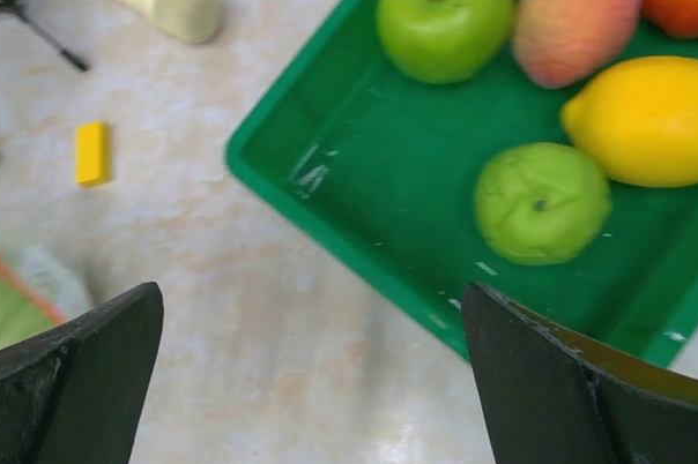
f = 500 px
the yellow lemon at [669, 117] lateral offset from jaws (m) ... right 0.166
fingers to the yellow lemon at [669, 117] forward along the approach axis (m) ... 0.107
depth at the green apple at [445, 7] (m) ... 0.266
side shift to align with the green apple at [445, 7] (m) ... right 0.069
